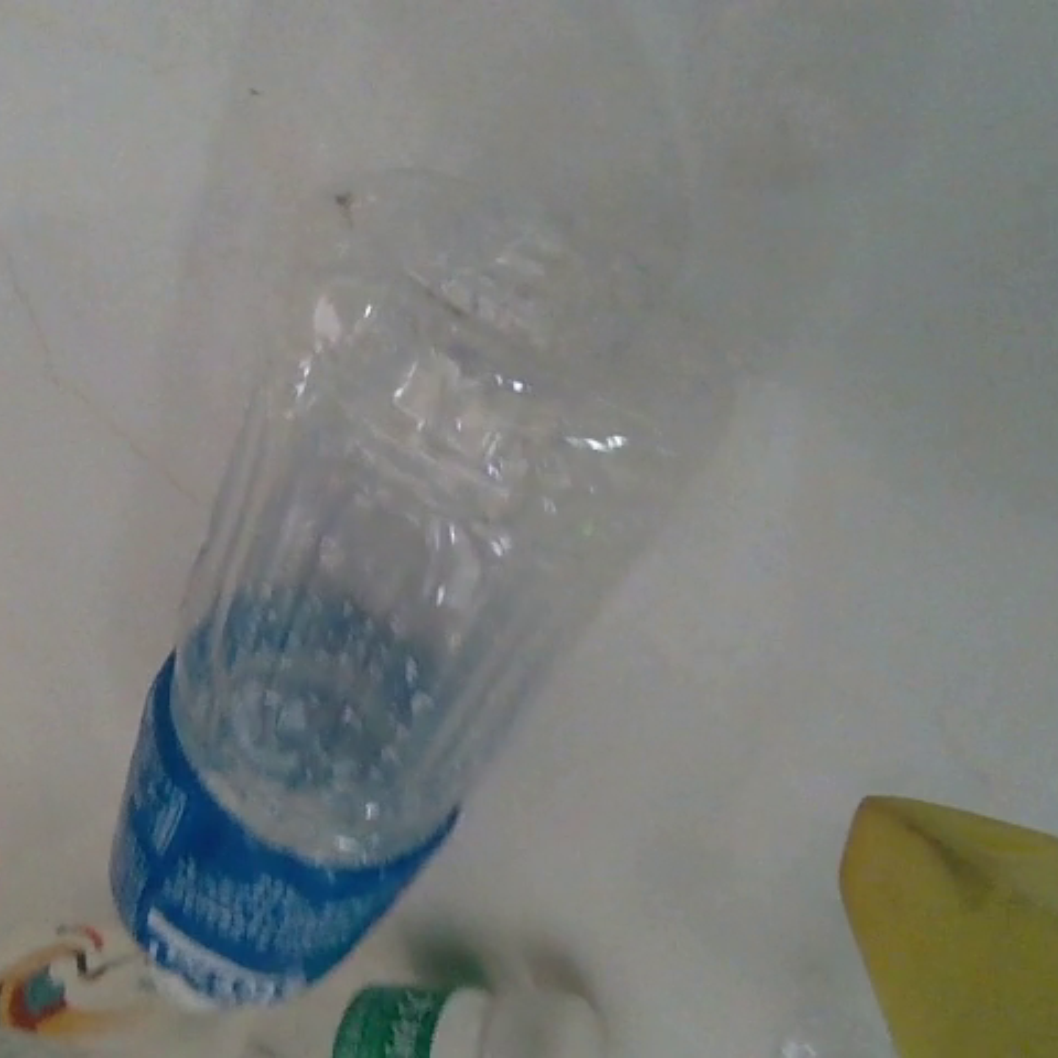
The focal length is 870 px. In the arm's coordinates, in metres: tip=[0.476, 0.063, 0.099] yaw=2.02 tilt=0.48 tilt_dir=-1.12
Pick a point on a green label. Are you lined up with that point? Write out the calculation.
Green label: pixel (391, 1023)
Where the gripper would land: (624, 536)
Offset right in the image ≈ -0.035 m
Offset up in the image ≈ -0.133 m
Image right, in the arm's axes = (cos(yaw), sin(yaw)) = (cos(2.02), sin(2.02)) = (-0.434, 0.901)
Image up, in the arm's axes = (-sin(yaw), cos(yaw)) = (-0.901, -0.434)
Move = offset right × image right + offset up × image up = -0.035 × (-0.434, 0.901) + (-0.133) × (-0.901, -0.434) = (0.135, 0.026) m
Target = tip + move = (0.476, 0.063) + (0.135, 0.026) = (0.611, 0.089) m
Length of the move = √(0.135² + 0.026²) = 0.137 m
Lined up (within 0.02 m)? 0.137 ≥ 0.02, so no
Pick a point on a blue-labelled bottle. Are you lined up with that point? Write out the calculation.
Blue-labelled bottle: pixel (472, 435)
Where the gripper would land: (624, 536)
Offset right in the image ≈ -0.030 m
Offset up in the image ≈ 0.013 m
Image right, in the arm's axes = (cos(yaw), sin(yaw)) = (cos(2.02), sin(2.02)) = (-0.434, 0.901)
Image up, in the arm's axes = (-sin(yaw), cos(yaw)) = (-0.901, -0.434)
Move = offset right × image right + offset up × image up = -0.030 × (-0.434, 0.901) + 0.013 × (-0.901, -0.434) = (0.001, -0.033) m
Target = tip + move = (0.476, 0.063) + (0.001, -0.033) = (0.477, 0.030) m
Length of the move = √(0.001² + (-0.033)²) = 0.033 m
Lined up (within 0.02 m)? 0.033 ≥ 0.02, so no
